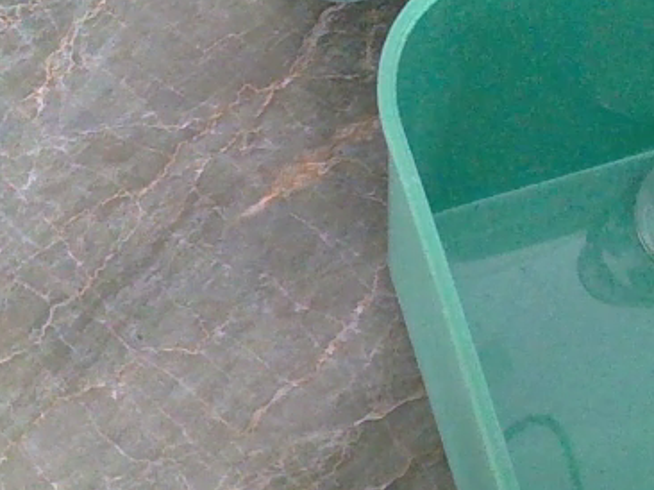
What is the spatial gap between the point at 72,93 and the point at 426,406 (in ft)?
0.528

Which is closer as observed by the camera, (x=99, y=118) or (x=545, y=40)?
(x=545, y=40)

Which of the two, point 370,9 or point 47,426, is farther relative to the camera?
point 370,9

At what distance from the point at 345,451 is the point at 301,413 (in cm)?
1.9

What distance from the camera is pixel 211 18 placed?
257 millimetres

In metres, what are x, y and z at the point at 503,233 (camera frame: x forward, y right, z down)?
(0.230, 0.058, -0.004)

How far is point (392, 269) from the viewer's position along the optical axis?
0.704ft

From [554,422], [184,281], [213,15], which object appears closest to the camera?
[554,422]

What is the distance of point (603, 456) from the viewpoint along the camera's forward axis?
0.691 feet

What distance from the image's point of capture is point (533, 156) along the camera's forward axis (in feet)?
0.692

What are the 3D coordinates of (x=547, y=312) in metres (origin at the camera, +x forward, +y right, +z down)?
(0.223, 0.072, 0.022)

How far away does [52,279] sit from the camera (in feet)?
0.782

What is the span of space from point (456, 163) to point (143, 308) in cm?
11.2

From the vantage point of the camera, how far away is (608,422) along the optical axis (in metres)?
0.213

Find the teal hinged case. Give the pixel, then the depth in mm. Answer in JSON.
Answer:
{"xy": [431, 242], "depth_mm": 106}

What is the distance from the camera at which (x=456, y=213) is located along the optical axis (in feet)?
0.763

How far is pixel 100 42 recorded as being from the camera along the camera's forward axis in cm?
25.8

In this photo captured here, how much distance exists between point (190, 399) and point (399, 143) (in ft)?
0.474
